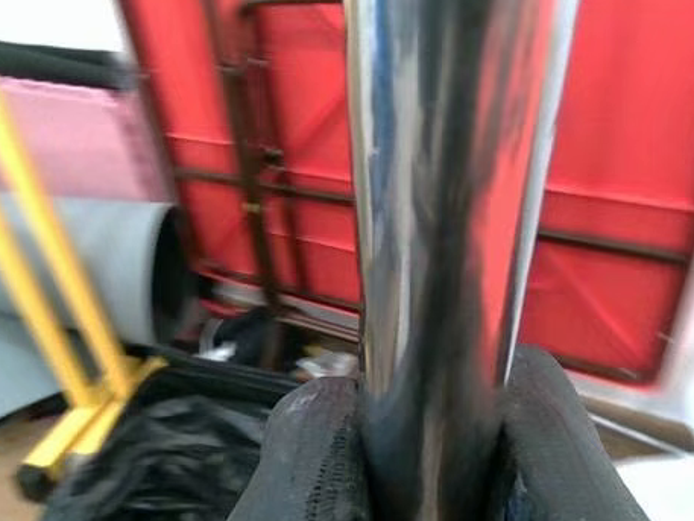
depth reading for the point at (424, 5) (cm): 6.3
Euclidean the point at (400, 441)–the point at (170, 388) (cm): 85.7
depth reading for the point at (400, 441) (cm): 6.9
